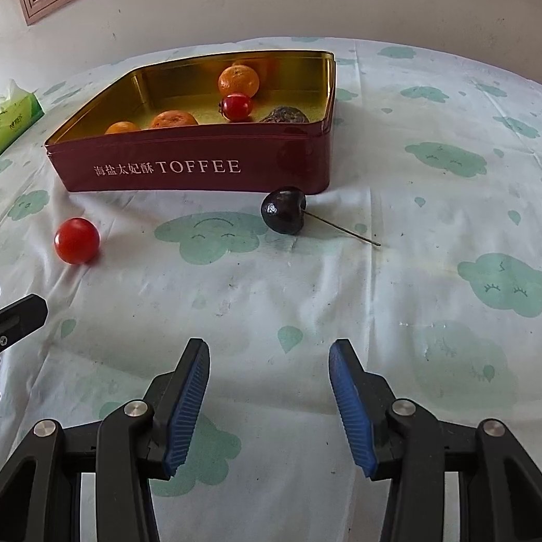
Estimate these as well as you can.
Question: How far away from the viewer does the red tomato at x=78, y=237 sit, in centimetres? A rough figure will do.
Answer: 17 centimetres

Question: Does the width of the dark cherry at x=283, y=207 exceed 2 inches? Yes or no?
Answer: no

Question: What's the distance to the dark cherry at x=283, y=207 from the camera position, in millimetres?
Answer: 174 millimetres

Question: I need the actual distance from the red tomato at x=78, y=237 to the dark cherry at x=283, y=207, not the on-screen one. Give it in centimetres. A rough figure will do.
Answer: 13 centimetres

